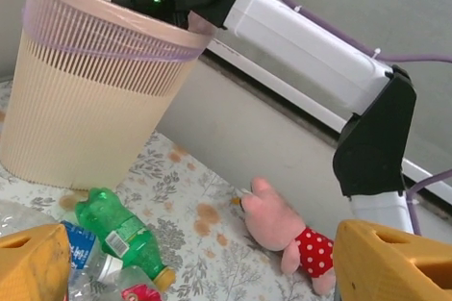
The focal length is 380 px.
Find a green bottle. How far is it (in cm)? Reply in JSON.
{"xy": [124, 237], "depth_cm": 47.3}
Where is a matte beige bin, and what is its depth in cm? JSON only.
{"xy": [103, 68], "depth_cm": 45.6}
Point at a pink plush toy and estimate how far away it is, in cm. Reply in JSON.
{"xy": [278, 229], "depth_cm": 62.2}
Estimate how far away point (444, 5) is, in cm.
65.1
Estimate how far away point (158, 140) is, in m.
0.784
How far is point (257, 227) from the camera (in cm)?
63.3
